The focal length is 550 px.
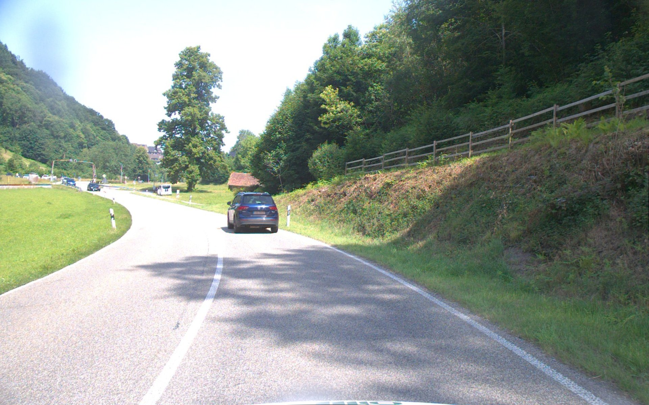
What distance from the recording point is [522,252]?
1138 cm

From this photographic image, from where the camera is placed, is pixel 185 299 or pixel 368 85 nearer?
pixel 185 299

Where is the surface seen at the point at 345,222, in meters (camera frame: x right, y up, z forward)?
(0.78, -1.09, 26.29)

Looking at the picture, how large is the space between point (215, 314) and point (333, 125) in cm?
4051

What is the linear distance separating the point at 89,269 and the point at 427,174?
14.4 m

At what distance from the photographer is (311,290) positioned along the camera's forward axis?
9030 mm

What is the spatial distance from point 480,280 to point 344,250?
647 centimetres

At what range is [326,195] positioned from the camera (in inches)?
1305

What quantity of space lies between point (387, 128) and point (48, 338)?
1586 inches

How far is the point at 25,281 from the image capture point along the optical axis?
10227 mm

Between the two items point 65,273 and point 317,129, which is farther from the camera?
point 317,129

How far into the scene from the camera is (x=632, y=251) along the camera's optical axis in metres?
8.59

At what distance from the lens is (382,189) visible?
24849 millimetres

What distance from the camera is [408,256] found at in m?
13.0

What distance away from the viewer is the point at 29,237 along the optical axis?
91.4 ft

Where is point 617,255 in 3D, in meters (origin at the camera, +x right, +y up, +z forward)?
(4.66, -0.87, 8.86)

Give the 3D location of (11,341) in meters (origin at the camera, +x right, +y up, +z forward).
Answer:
(-3.41, -1.45, 5.85)

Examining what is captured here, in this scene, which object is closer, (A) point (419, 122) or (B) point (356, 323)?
(B) point (356, 323)

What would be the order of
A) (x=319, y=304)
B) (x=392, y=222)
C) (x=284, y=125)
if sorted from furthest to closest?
(x=284, y=125) > (x=392, y=222) > (x=319, y=304)

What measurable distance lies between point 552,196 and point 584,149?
1604mm

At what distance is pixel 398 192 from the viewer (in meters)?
23.4

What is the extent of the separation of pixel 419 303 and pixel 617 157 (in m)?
5.58

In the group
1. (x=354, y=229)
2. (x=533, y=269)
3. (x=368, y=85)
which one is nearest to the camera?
(x=533, y=269)
